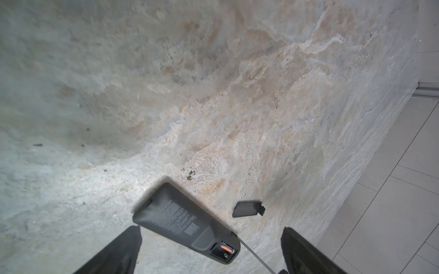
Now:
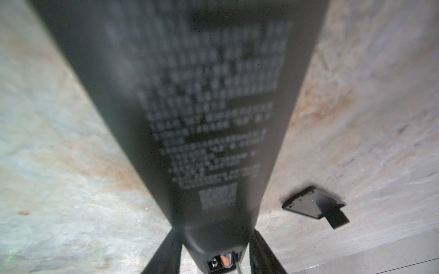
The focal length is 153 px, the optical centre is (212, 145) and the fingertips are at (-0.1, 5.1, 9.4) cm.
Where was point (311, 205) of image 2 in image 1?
[247, 209]
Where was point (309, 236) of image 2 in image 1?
[268, 226]
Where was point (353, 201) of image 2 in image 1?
[266, 198]
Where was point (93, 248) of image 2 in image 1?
out of view
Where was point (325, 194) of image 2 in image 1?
[245, 203]
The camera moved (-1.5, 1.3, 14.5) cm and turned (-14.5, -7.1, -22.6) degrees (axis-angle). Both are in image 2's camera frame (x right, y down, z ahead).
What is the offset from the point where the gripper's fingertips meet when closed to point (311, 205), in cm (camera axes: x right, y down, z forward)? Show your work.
Match in image 1: (247, 209)
Lens distortion: small, but non-square pixels can throw off triangulation
Depth by eye ≈ 10.7 cm
Right of the camera ≈ 7.0 cm
Down from the camera ≈ 3.9 cm
Offset = (right, down, depth) - fingertips = (7.0, 3.9, 10.7) - (-0.1, 5.1, 9.4) = (7.1, -1.2, 1.3) cm
Between the fingers? no
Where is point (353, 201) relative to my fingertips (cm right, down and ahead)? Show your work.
Match in image 1: (266, 198)
Lens distortion: small
Without the rotation = (266, 198) rotated by (14.5, 7.1, 22.6) degrees = (266, 179)
Parallax in x = 266 - 353 = -87 px
Pixels from centre = 266 - 212 = 54 px
Depth = (focal length · move right - pixels from centre · move ahead) / parallax = (153 · (-1.5) - 54 · 14.5) / (-87) = (-229.5 - 783) / (-87) = -1012.5 / (-87) = 11.6 cm
Right of the camera ≈ 10.8 cm
Down from the camera ≈ 3.9 cm
Offset = (right, down, depth) - fingertips = (10.8, 3.9, 11.6) - (-0.1, 5.1, 9.4) = (10.9, -1.2, 2.2) cm
Between the fingers? no
